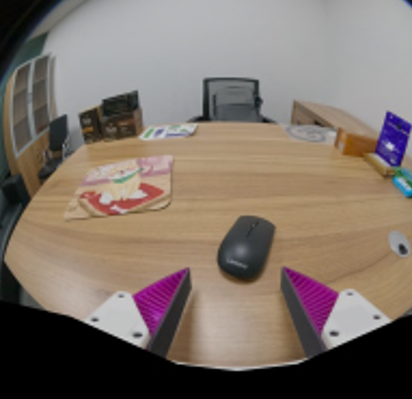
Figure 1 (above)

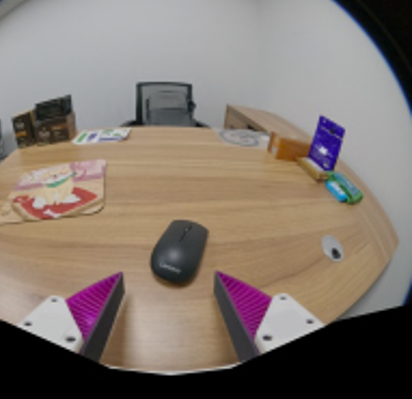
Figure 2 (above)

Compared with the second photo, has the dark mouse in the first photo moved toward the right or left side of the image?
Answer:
right
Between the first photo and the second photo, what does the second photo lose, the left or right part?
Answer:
left
